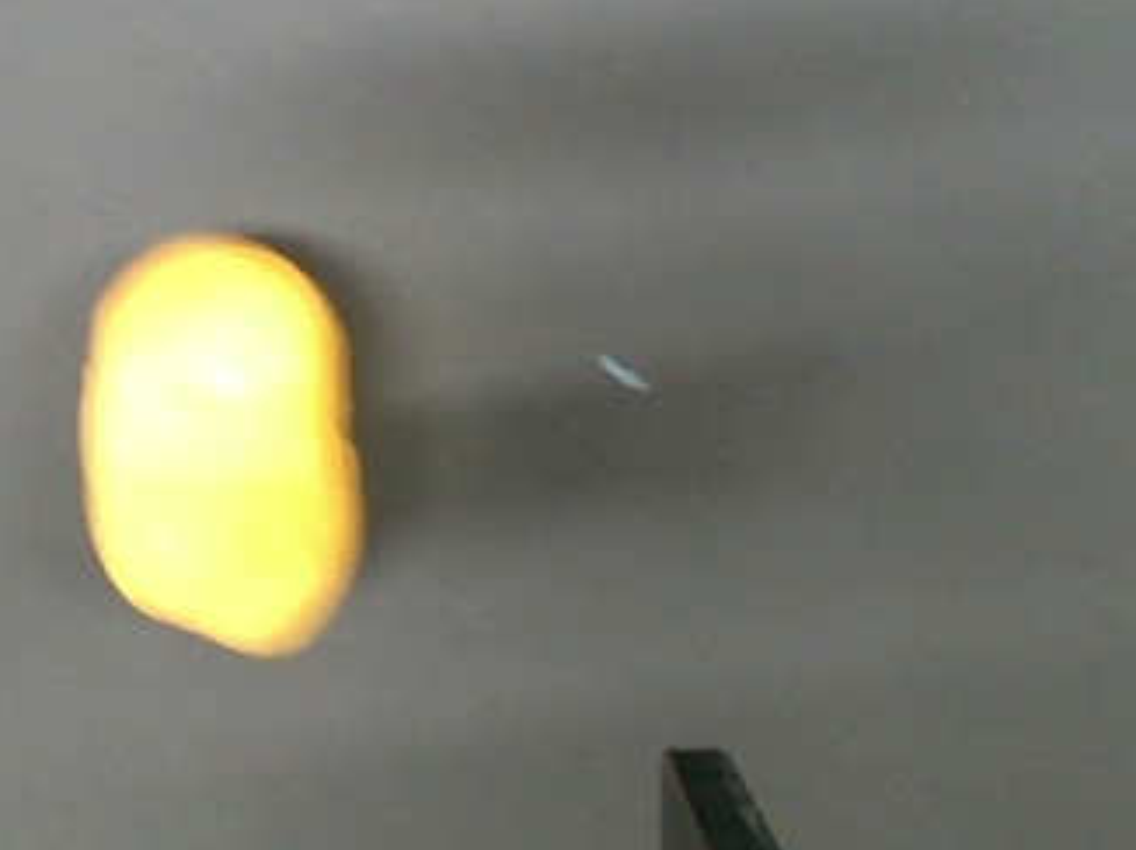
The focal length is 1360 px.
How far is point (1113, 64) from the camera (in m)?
0.30
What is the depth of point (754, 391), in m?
0.32
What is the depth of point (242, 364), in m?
0.27
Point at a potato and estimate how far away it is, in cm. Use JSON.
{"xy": [217, 440], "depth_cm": 27.4}
